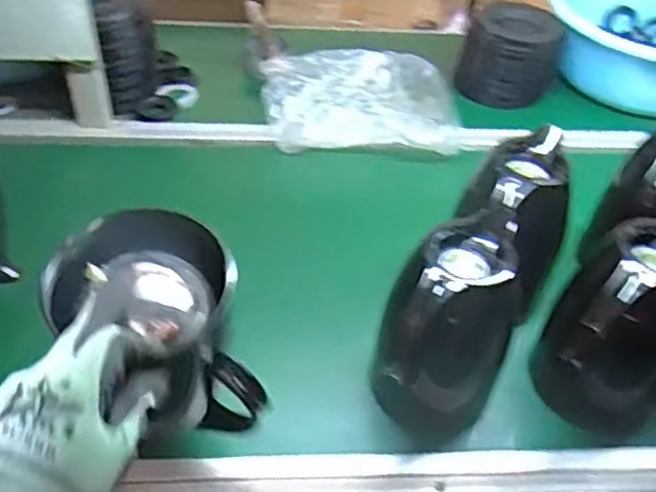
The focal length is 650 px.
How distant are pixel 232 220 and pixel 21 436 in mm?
651

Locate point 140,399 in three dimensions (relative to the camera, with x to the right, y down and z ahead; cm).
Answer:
(-11.6, 9.5, 40.4)

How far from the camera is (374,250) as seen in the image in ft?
3.349

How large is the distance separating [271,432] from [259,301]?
21.9 cm

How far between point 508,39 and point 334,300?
1.635 ft

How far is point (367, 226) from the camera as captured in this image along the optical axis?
1.012 metres

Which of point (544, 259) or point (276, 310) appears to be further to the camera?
point (276, 310)

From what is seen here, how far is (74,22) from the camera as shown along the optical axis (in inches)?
34.02

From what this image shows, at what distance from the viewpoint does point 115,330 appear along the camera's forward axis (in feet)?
1.315

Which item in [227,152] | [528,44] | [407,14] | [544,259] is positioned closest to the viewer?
[544,259]

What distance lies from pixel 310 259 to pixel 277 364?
0.184m

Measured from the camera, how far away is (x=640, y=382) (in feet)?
2.083

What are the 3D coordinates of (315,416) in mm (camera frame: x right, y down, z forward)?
(-20, 279, 1064)

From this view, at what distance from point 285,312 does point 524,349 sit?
1.471 feet

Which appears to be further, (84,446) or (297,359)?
(297,359)

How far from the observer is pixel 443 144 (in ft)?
3.111

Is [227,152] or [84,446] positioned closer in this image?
[84,446]

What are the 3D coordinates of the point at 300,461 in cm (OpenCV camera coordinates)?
(-2.6, 21.0, 63.5)

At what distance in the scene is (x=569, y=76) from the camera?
1.079 metres

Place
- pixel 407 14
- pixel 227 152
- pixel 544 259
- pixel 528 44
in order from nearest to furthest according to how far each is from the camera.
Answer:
pixel 544 259
pixel 227 152
pixel 528 44
pixel 407 14

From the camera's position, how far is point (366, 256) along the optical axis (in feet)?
3.364

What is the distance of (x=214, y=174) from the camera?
957 mm

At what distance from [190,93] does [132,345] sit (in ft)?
2.341
